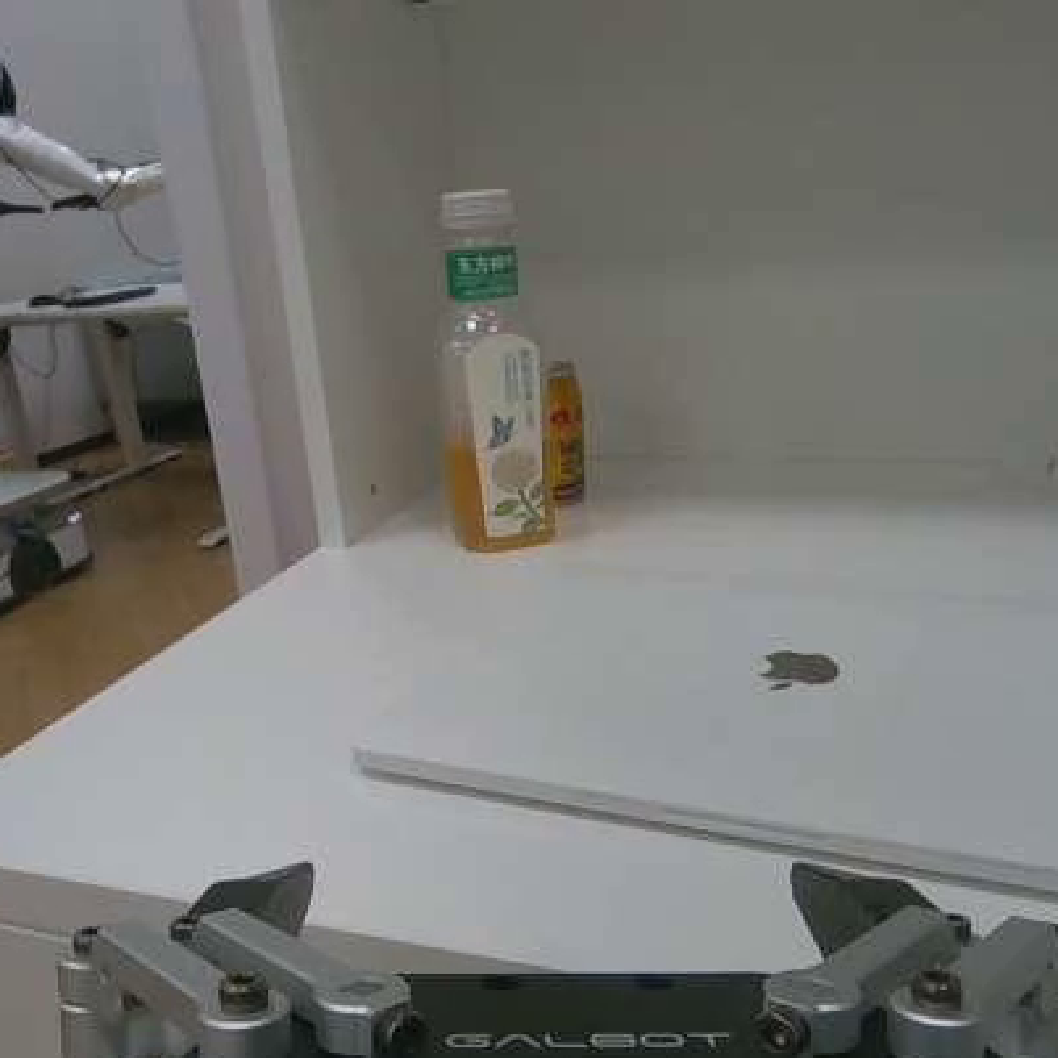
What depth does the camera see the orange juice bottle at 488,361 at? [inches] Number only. 23
